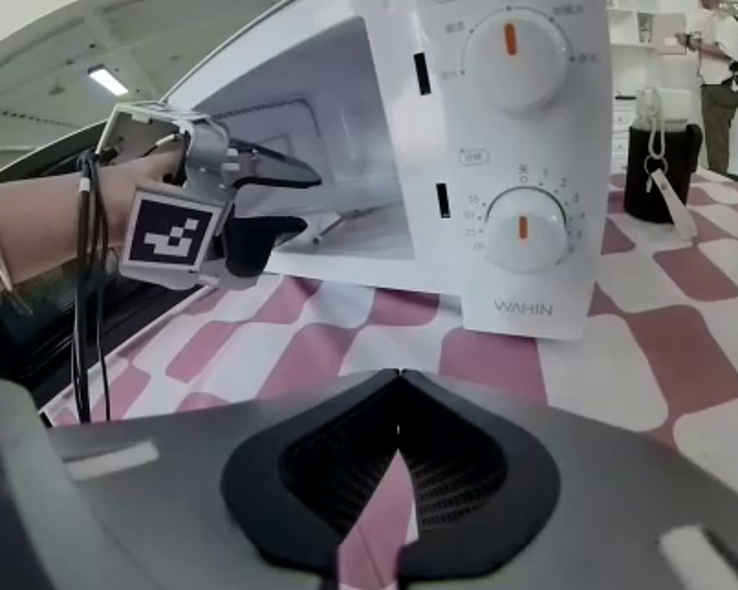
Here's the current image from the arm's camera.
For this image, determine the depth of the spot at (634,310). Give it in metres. 0.16
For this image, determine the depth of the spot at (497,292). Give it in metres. 0.16
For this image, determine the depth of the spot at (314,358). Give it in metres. 0.23
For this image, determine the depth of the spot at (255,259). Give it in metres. 0.22
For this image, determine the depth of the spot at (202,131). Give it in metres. 0.17
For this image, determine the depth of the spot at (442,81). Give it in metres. 0.10
